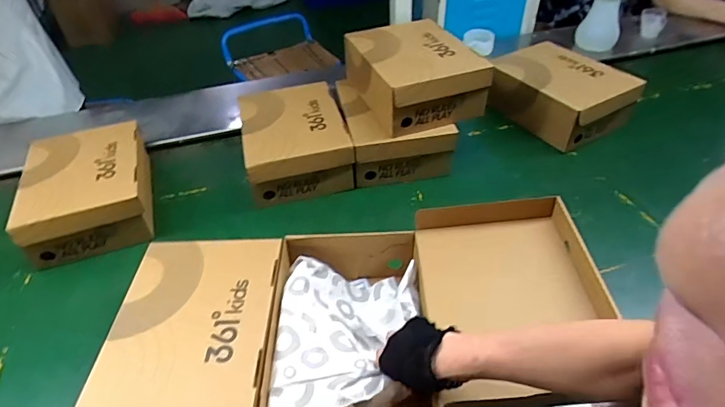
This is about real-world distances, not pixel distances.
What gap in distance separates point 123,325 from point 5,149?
0.992 meters

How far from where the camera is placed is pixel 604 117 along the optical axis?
1.068 meters

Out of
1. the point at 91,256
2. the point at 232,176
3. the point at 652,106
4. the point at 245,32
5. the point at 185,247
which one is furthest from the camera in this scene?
the point at 245,32

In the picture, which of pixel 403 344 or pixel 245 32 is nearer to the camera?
pixel 403 344

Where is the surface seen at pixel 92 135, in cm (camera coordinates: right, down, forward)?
(-57.1, -14.5, 95.2)

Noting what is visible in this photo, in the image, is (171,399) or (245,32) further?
(245,32)

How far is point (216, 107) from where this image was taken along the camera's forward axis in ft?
4.195

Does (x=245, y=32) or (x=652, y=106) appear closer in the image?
(x=652, y=106)

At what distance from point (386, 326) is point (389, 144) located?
1.319 ft

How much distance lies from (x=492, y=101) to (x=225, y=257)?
2.399 feet

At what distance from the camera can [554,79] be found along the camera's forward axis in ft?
3.565

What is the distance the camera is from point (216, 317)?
0.613m

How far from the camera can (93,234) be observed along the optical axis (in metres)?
0.829

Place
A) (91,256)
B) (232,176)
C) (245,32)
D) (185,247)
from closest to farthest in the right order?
(185,247), (91,256), (232,176), (245,32)

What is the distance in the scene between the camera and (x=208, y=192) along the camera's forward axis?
0.998 m

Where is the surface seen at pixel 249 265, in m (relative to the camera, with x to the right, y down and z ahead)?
(-0.168, 0.091, 0.672)

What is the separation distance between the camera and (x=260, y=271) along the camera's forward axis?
667mm

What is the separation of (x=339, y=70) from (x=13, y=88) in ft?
2.794

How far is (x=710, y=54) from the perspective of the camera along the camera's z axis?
1.378 m

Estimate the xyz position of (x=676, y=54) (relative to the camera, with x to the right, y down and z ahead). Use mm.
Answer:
(928, -441, 1367)

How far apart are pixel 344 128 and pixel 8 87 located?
897 mm

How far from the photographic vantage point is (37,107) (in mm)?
1196

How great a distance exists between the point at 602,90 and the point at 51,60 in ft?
4.534
